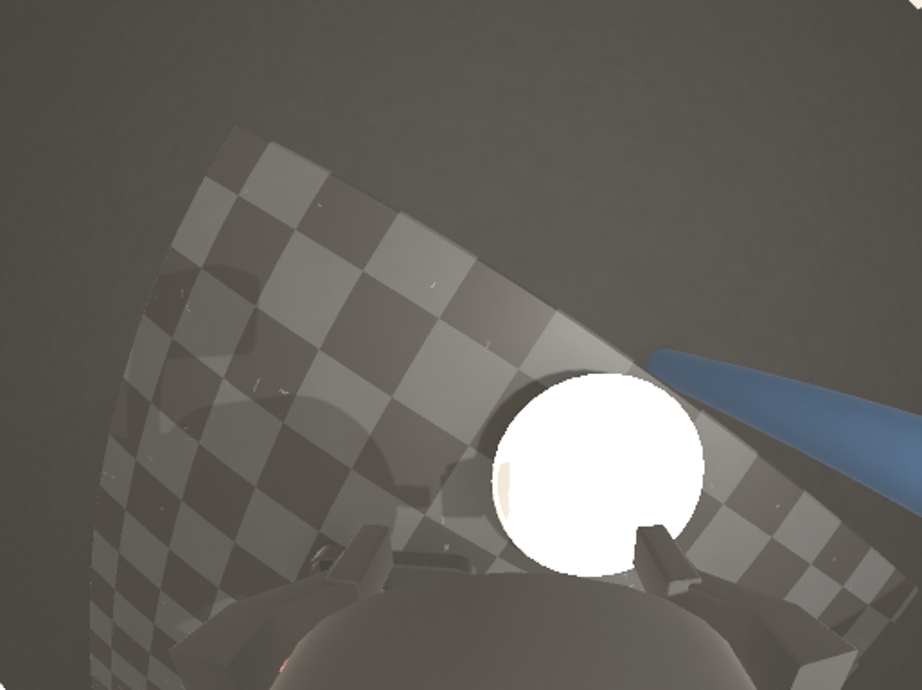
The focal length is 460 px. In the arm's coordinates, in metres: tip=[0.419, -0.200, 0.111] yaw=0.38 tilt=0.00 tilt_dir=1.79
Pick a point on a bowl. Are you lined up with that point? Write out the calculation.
Bowl: pixel (595, 473)
Where the gripper would land: (513, 447)
Offset right in the picture ≈ 0.051 m
Offset up in the picture ≈ -0.021 m
Picture right, in the arm's axes = (cos(yaw), sin(yaw)) = (cos(0.38), sin(0.38)) = (0.929, 0.371)
Picture up, in the arm's axes = (-sin(yaw), cos(yaw)) = (-0.371, 0.929)
Move = offset right × picture right + offset up × picture up = 0.051 × (0.929, 0.371) + (-0.021) × (-0.371, 0.929) = (0.055, -0.001) m
New position = tip + move = (0.419, -0.200) + (0.055, -0.001) = (0.474, -0.201) m
Length of the move = √(0.055² + (-0.001)²) = 0.055 m
Lined up (within 0.02 m)? 0.055 ≥ 0.02, so no
